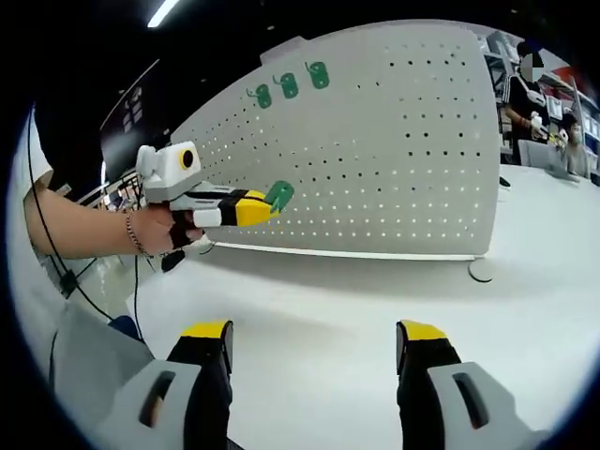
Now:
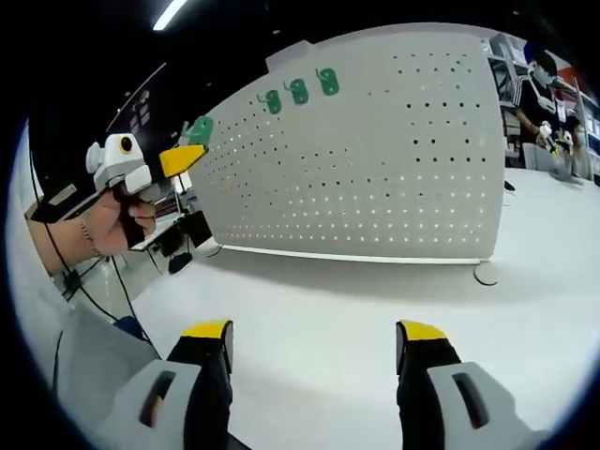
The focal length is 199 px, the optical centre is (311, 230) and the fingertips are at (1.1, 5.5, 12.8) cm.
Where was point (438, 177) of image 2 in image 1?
[431, 171]
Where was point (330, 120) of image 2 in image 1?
[320, 114]
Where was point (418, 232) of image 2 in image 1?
[411, 228]
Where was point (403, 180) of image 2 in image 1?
[395, 174]
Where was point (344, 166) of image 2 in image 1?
[335, 160]
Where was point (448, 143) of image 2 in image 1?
[441, 137]
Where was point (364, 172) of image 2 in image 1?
[355, 166]
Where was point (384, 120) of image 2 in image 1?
[376, 113]
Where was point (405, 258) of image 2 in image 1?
[399, 254]
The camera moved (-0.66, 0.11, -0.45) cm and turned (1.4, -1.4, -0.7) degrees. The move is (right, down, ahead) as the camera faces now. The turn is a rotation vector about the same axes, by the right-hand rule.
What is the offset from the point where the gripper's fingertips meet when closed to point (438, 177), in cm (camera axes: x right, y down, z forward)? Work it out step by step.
Same point in image 1: (431, 171)
Lens distortion: too large to triangulate
Depth by eye ≈ 23.3 cm
Right of the camera ≈ 18.0 cm
Down from the camera ≈ -7.5 cm
Offset = (right, down, depth) − fingertips = (18.0, -7.5, 23.3) − (1.1, 5.5, 12.8) = (16.9, -13.0, 10.5) cm
Is that point where the fingertips would close? no
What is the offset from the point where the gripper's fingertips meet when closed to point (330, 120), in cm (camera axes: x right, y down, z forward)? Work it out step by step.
Same point in image 1: (320, 114)
Lens distortion: too large to triangulate
Depth by eye ≈ 26.4 cm
Right of the camera ≈ 2.9 cm
Down from the camera ≈ -16.5 cm
Offset = (right, down, depth) − fingertips = (2.9, -16.5, 26.4) − (1.1, 5.5, 12.8) = (1.8, -22.0, 13.6) cm
Is that point where the fingertips would close? no
